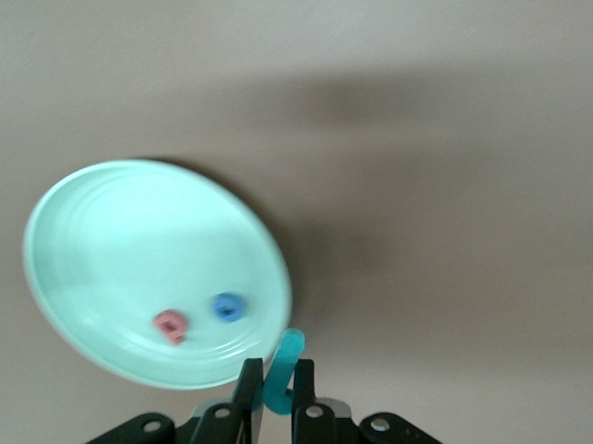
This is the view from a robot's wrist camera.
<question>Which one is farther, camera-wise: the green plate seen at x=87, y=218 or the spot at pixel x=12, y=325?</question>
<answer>The spot at pixel x=12, y=325</answer>
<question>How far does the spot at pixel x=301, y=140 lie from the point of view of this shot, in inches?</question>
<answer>Approximately 10.2 in</answer>
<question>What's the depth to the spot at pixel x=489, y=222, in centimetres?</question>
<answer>Approximately 26.8 cm</answer>
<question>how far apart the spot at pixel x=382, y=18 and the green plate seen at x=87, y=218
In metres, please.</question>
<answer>Approximately 0.246 m</answer>
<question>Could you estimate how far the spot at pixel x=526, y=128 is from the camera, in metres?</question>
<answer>Approximately 0.241 m</answer>
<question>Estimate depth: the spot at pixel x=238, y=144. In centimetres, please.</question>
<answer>Approximately 26.5 cm</answer>
